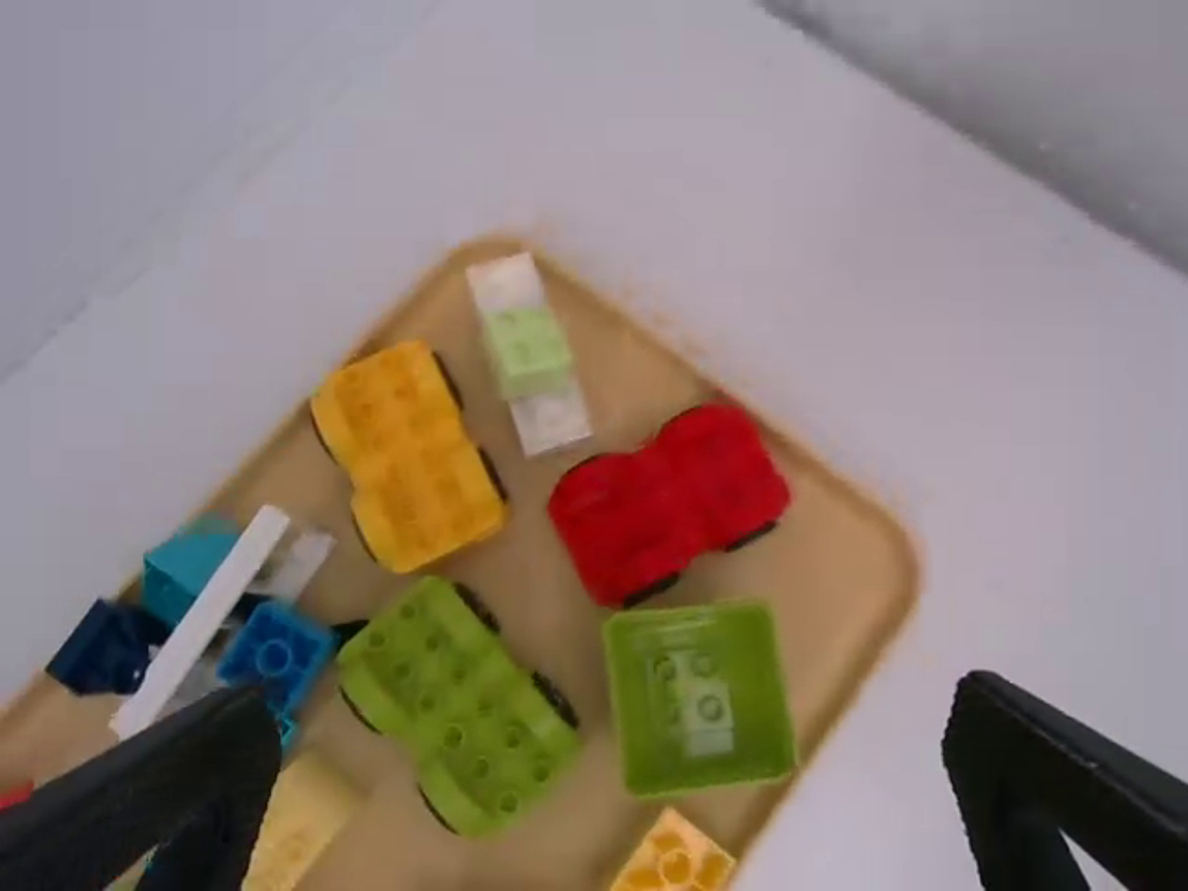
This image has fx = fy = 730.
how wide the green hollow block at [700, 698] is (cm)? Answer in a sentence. The span of the green hollow block at [700, 698] from edge to edge is 6.6 cm.
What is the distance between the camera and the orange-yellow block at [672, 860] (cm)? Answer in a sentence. The orange-yellow block at [672, 860] appears at a camera distance of 27.2 cm.
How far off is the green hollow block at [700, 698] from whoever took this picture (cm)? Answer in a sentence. The range from the camera to the green hollow block at [700, 698] is 27.9 cm.
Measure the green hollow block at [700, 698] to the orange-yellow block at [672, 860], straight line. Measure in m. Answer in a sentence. The direct distance between the green hollow block at [700, 698] and the orange-yellow block at [672, 860] works out to 0.060 m.
